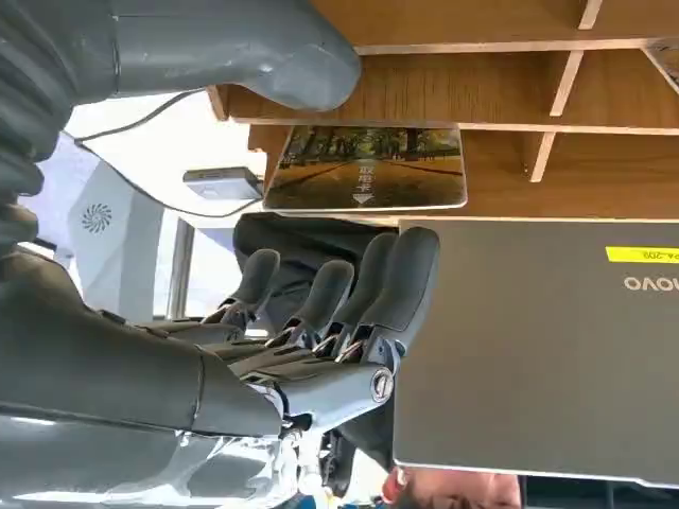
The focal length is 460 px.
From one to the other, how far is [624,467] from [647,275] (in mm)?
128

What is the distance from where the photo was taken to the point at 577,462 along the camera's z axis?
243 millimetres

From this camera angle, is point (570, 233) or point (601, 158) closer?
point (601, 158)

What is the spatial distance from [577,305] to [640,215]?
153mm

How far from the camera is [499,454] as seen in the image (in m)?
0.250

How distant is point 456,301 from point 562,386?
0.081 m

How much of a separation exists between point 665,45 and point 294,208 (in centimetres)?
10.6

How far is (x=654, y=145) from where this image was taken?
164 millimetres

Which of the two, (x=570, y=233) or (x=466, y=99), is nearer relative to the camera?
(x=466, y=99)

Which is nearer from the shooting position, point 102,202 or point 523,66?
point 523,66

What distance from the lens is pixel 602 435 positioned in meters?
0.249

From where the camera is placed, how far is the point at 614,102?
0.141 metres

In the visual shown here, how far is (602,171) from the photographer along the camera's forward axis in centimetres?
16.3

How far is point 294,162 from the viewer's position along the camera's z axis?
14.2 centimetres

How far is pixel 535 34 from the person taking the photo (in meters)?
0.120

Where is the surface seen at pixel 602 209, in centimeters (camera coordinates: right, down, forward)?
(9.2, -1.6, 15.8)

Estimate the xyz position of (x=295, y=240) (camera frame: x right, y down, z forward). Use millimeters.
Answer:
(-53, -17, 560)

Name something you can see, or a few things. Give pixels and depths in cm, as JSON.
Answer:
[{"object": "tree-lined avenue", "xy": [366, 169], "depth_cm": 13.5}]
